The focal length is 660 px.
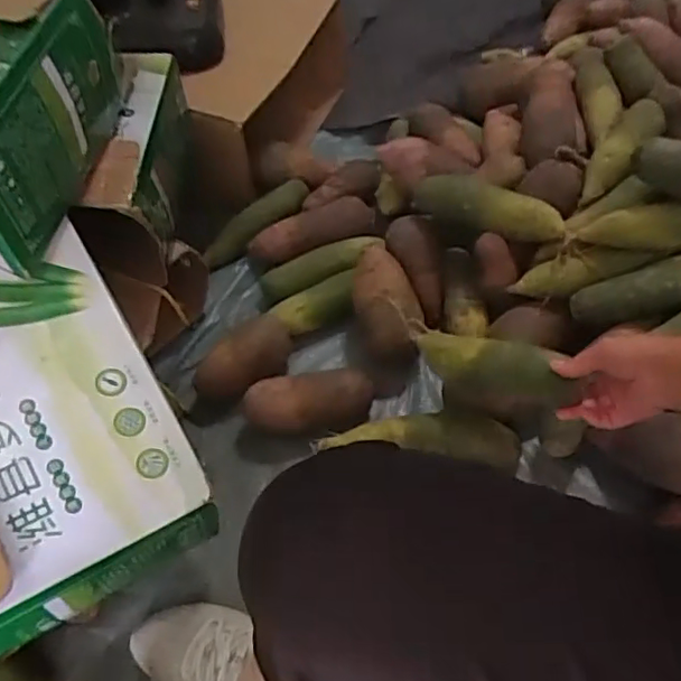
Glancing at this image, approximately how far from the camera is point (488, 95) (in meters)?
1.144

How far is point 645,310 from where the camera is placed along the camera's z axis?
0.783 meters

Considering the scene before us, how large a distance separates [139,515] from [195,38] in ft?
2.575

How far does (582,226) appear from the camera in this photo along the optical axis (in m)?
0.818

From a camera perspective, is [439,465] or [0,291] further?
[0,291]

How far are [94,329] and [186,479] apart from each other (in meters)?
0.174

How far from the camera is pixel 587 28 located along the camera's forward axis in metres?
1.227

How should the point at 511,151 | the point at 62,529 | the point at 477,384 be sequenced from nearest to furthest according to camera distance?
1. the point at 62,529
2. the point at 477,384
3. the point at 511,151

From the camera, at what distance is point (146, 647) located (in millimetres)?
636

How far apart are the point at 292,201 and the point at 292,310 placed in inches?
8.10

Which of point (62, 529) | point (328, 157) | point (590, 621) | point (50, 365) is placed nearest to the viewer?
point (590, 621)

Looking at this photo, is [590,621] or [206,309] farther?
[206,309]

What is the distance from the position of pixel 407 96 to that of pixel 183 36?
39.5cm

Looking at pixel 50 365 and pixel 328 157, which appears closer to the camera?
pixel 50 365

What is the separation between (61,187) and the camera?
0.654m

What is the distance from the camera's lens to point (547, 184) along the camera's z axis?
93.3 centimetres

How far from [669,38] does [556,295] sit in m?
0.608

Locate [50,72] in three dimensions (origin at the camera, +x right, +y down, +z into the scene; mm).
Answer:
(-263, -243, 620)

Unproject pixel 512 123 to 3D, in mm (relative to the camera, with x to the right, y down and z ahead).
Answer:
(247, -310, 982)

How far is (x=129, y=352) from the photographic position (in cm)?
62.4

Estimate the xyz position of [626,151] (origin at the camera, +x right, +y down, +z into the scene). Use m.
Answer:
(0.366, -0.240, 0.873)

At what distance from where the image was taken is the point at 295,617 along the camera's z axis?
0.975ft

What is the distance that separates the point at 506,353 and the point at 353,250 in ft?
1.085
